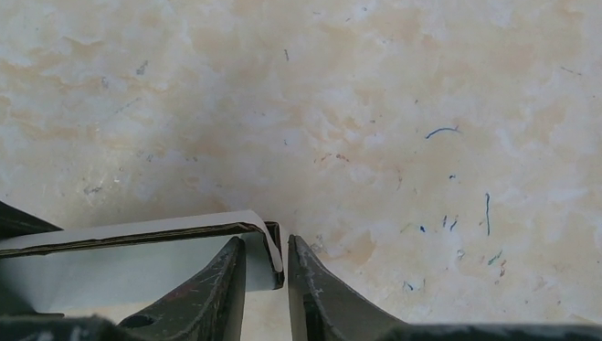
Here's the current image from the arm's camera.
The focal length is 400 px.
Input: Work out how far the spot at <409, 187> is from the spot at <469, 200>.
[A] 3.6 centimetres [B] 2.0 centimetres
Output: [A]
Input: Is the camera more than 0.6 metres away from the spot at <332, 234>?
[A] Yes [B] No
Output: [B]
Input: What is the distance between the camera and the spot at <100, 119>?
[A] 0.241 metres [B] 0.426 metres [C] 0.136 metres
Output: [A]
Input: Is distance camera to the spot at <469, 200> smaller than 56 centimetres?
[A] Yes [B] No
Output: [A]
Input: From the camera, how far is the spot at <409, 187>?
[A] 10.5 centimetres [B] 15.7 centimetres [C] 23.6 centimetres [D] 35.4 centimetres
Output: [C]
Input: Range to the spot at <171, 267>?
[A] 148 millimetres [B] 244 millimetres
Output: [A]
